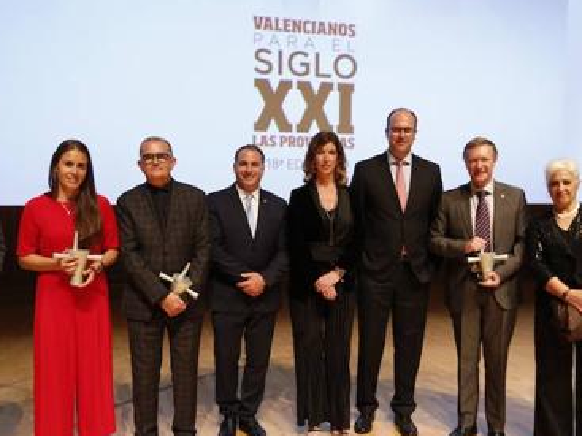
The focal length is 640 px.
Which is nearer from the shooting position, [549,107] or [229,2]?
[229,2]

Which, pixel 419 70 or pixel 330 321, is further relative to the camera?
pixel 419 70

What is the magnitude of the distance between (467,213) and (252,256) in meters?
1.07

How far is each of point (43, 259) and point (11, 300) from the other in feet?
16.1

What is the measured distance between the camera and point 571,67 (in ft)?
18.6

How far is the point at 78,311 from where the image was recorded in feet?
8.80

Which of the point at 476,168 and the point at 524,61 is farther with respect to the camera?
the point at 524,61

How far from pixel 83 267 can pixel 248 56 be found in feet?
8.94

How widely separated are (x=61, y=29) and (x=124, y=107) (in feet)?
2.15

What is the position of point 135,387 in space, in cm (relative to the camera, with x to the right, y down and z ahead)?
(-71, 77, 292)

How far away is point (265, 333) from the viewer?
129 inches

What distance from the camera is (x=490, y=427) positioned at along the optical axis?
3240 mm

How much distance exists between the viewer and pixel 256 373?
329 centimetres

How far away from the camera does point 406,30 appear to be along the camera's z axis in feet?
17.0

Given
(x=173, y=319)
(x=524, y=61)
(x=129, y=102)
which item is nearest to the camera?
(x=173, y=319)

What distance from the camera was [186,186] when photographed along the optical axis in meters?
2.95

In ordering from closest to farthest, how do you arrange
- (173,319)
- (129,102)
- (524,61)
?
(173,319) < (129,102) < (524,61)

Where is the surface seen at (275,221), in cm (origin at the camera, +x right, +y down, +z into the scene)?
(-8, 2, 319)

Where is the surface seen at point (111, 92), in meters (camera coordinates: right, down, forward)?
(-1.27, -0.88, 4.54)

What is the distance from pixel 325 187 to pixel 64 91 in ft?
7.41

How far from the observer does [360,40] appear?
5065mm

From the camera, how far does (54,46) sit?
438cm

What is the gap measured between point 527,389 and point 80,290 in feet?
9.81
